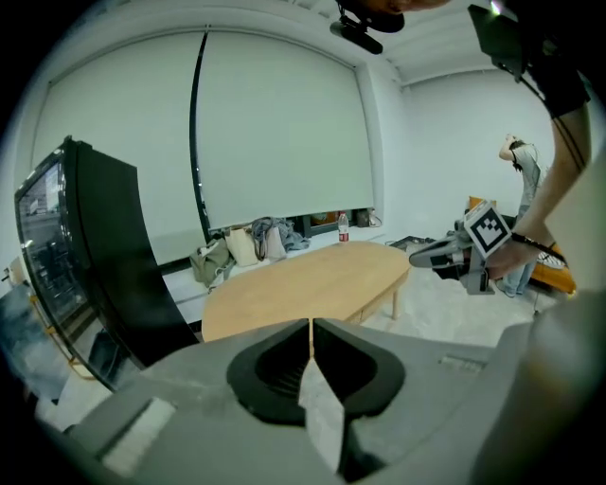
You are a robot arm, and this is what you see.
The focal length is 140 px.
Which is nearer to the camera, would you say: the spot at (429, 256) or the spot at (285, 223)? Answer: the spot at (429, 256)
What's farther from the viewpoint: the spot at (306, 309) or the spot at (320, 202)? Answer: the spot at (320, 202)
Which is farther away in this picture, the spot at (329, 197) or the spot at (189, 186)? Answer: the spot at (329, 197)
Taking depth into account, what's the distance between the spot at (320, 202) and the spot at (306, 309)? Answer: around 41.4 in
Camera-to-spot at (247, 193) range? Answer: around 38.9 in
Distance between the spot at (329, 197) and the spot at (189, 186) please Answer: around 44.6 in
